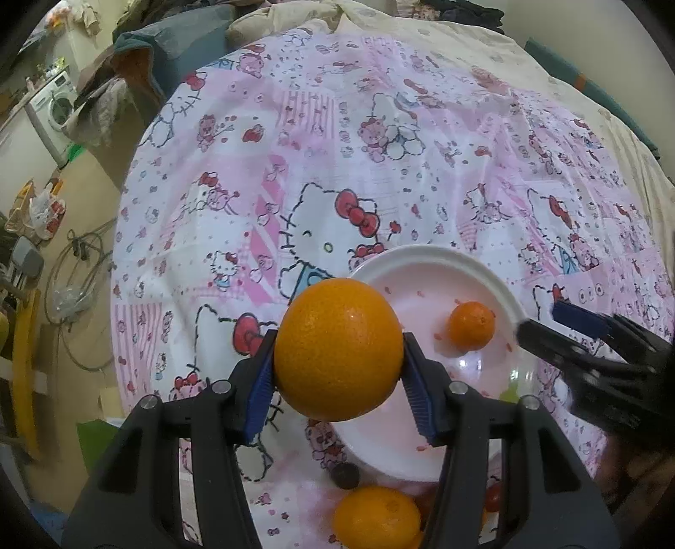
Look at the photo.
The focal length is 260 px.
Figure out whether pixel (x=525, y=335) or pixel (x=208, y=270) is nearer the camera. pixel (x=525, y=335)
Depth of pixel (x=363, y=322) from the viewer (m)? 0.093 meters
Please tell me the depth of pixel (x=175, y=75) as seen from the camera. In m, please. 0.211 meters
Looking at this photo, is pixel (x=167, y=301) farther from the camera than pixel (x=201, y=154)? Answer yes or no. no
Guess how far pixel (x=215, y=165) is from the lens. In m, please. 0.243 meters
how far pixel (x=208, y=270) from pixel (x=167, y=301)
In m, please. 0.059 meters
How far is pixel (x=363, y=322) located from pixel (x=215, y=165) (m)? 0.247 meters
